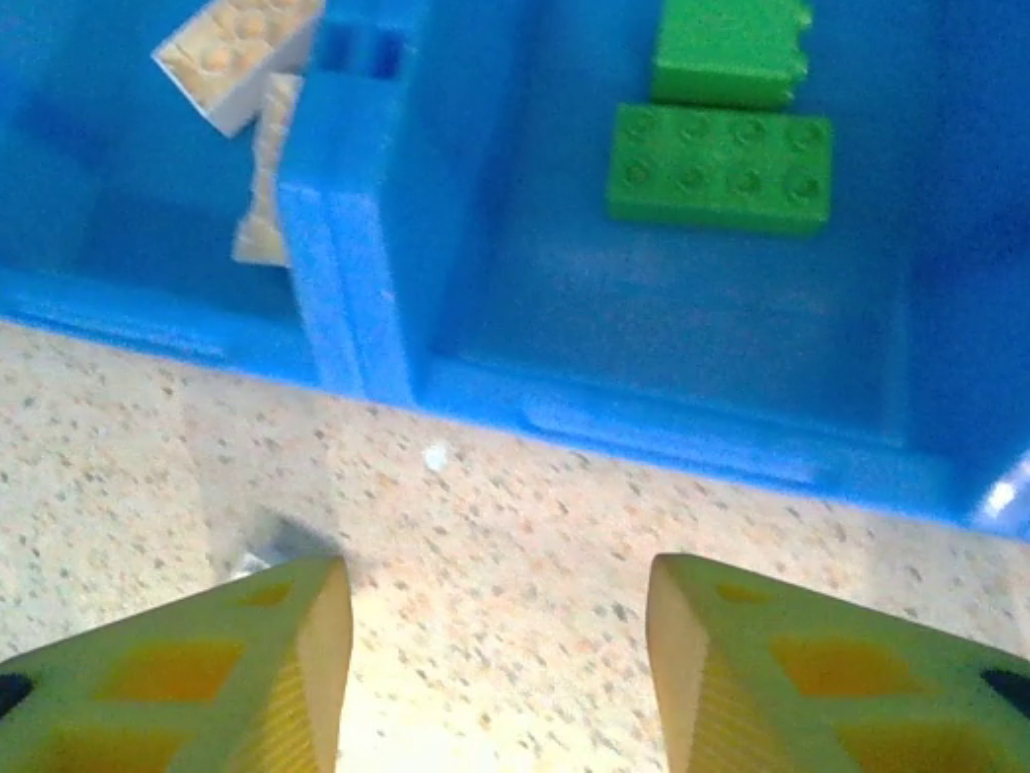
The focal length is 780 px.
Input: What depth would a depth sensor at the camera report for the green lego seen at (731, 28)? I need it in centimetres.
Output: About 22.3 cm
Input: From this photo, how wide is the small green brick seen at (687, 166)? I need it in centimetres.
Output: About 3.4 cm
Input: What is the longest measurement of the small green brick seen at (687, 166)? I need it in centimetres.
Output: About 6.3 cm
